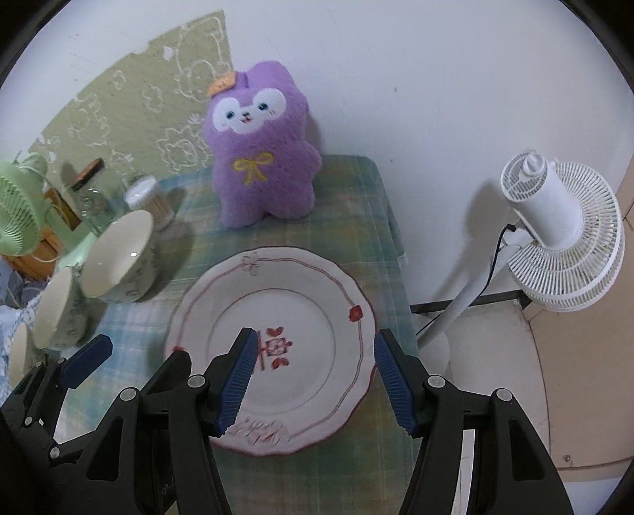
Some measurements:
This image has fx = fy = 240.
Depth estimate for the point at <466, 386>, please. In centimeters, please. roughly 75.0 centimeters
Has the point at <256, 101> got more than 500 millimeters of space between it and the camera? no
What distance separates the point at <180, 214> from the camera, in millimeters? roughly 331 millimeters
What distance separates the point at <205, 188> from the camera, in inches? roughly 14.0 inches
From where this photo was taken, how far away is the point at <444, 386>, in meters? roughly 0.069 meters
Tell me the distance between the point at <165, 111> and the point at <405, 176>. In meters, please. roughly 0.437 meters
